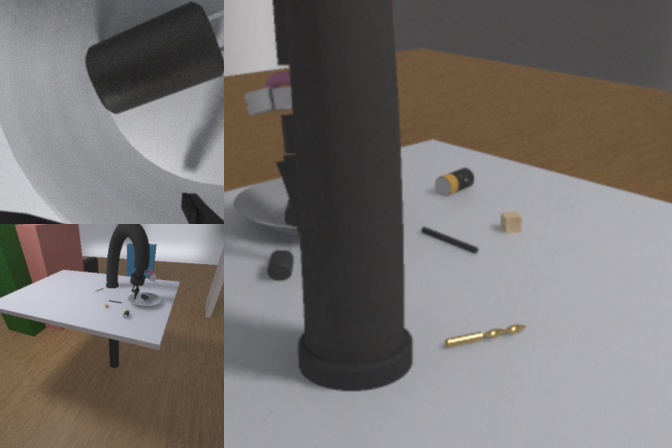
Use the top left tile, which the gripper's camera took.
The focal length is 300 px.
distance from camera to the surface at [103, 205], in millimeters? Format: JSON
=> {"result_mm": 137}
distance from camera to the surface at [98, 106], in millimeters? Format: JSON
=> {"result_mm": 132}
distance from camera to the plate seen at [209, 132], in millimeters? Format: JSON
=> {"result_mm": 130}
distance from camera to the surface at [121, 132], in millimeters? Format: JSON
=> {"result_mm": 136}
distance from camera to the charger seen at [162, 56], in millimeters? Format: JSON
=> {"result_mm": 93}
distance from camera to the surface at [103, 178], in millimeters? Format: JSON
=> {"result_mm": 137}
